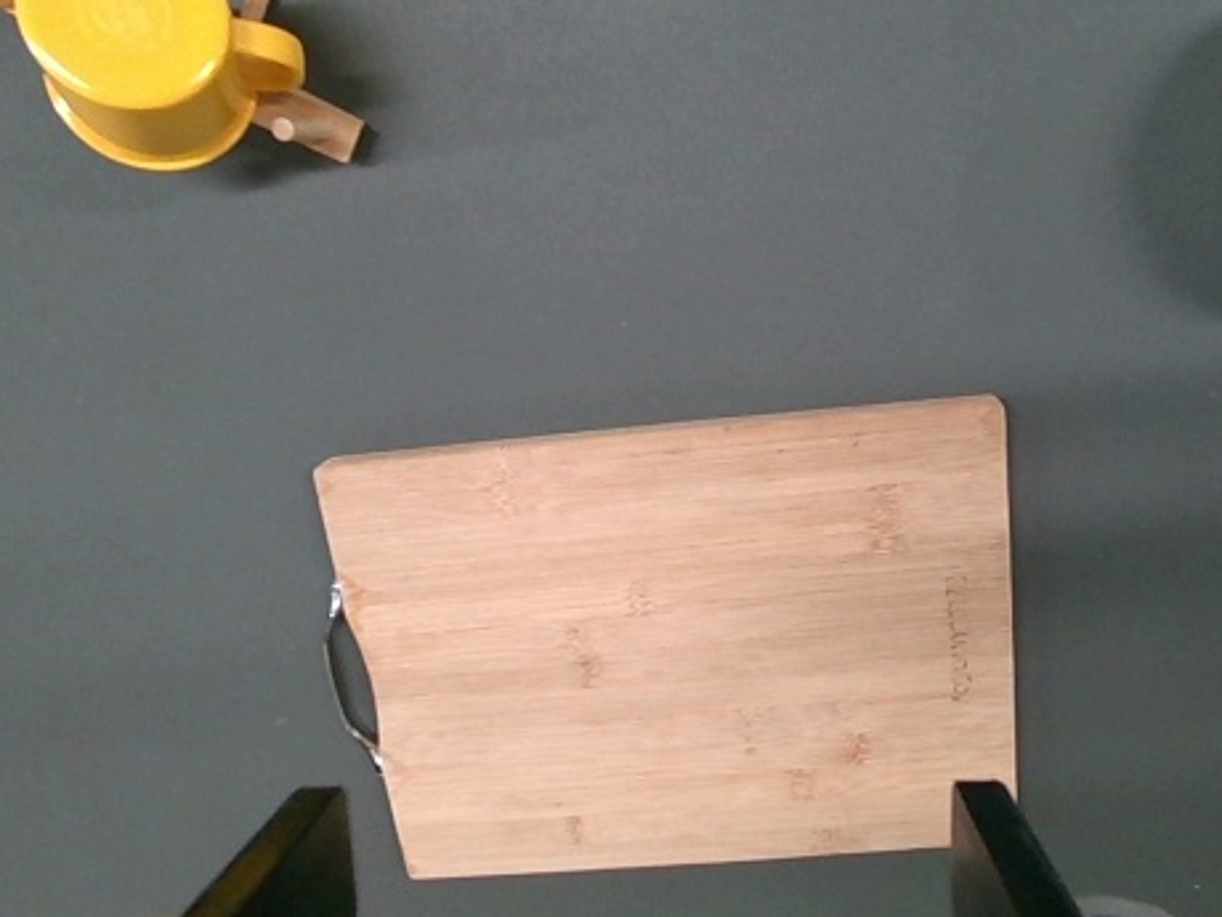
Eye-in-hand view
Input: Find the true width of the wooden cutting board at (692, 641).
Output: 324 mm
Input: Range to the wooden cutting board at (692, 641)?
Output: 515 mm
